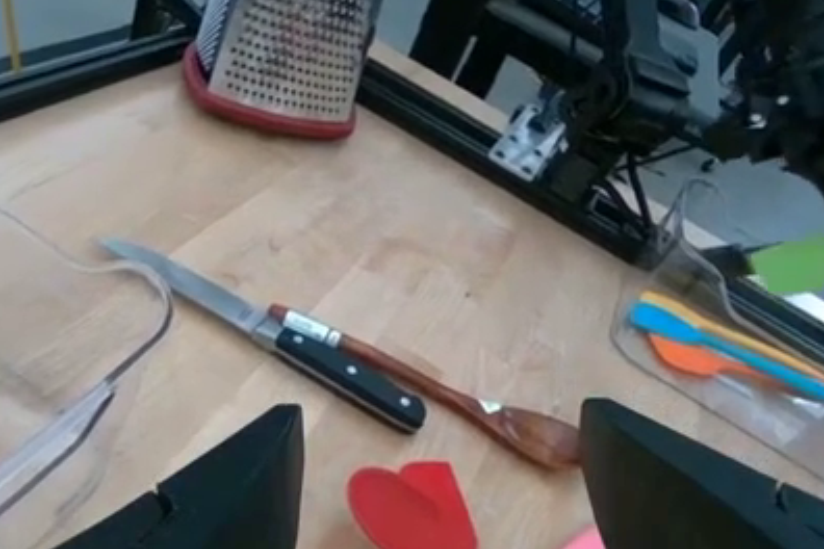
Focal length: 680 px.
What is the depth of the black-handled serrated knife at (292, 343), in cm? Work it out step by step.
True size ~ 21.5 cm
Edges: (118, 239), (421, 421)
Apparent size = sqrt((421 - 118)**2 + (421 - 239)**2) = 353 px
Distance = focal length * true size / apparent size = 680 * 21.5 / 353 = 41.4 cm
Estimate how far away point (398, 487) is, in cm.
33.2
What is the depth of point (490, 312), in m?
0.511
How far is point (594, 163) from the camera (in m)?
0.639
